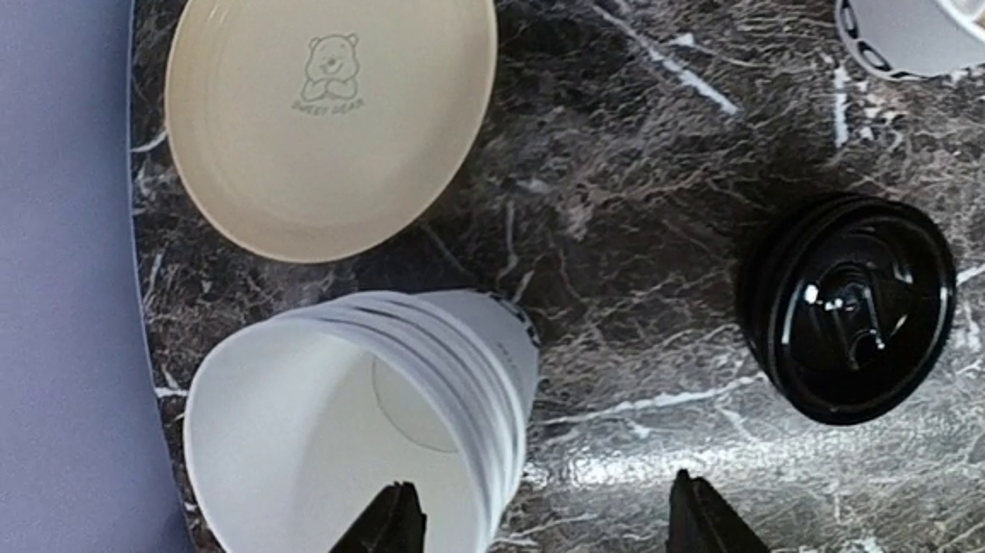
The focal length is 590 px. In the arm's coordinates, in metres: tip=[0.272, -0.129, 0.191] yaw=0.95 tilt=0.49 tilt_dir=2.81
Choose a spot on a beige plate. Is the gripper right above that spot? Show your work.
Beige plate: pixel (333, 70)
Spot straight below the gripper: (600, 331)
Offset right in the image ≈ -0.136 m
Offset up in the image ≈ 0.134 m
Image right, in the arm's axes = (cos(yaw), sin(yaw)) = (cos(0.95), sin(0.95)) = (0.582, 0.813)
Image up, in the arm's axes = (-sin(yaw), cos(yaw)) = (-0.813, 0.582)
Move = offset right × image right + offset up × image up = -0.136 × (0.582, 0.813) + 0.134 × (-0.813, 0.582) = (-0.188, -0.033) m
Target = tip + move = (0.272, -0.129) + (-0.188, -0.033) = (0.084, -0.162) m
Distance to move = √((-0.188)² + (-0.033)²) = 0.191 m
Lined up (within 0.02 m)? 0.191 ≥ 0.02, so no
